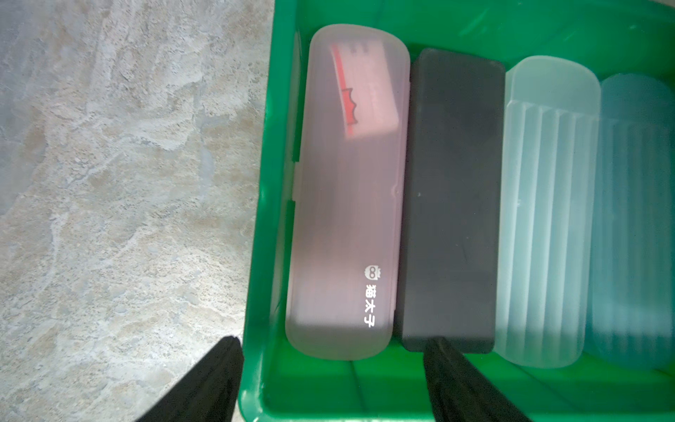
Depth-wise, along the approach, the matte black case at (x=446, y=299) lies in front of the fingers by 5.4 cm.
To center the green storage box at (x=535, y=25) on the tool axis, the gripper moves 13.1 cm right and 12.1 cm up.
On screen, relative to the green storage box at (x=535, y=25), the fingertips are lower.
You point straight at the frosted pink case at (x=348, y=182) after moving 0.9 cm right and 3.3 cm up.
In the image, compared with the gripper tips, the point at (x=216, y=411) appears lower.
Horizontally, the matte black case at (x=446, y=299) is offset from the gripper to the right.
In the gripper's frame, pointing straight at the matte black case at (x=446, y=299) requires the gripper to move down.
